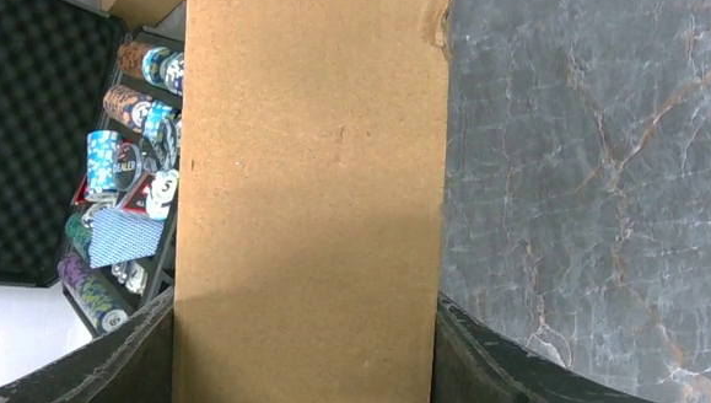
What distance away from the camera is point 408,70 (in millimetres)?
120

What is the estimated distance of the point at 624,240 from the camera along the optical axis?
30.2 cm

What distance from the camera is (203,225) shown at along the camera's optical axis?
11.9 centimetres

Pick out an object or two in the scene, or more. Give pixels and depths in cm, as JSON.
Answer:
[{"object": "chip", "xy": [127, 164], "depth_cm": 53.3}]

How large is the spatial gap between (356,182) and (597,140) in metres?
0.245

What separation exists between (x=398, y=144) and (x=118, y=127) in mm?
520

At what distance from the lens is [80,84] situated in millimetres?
573

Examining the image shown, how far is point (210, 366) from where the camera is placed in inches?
4.62

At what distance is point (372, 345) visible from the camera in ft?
0.387

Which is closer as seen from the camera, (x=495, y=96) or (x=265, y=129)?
(x=265, y=129)

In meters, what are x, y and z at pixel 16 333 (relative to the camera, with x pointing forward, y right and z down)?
(0.613, -0.420, 0.163)

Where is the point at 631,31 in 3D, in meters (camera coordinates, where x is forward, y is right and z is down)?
(0.318, 0.155, -0.095)

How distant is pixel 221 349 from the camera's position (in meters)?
0.117

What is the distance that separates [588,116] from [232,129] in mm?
263

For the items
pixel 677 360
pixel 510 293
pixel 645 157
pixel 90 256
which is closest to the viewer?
pixel 677 360

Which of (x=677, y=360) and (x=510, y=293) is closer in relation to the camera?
(x=677, y=360)

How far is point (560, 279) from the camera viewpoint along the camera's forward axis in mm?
319
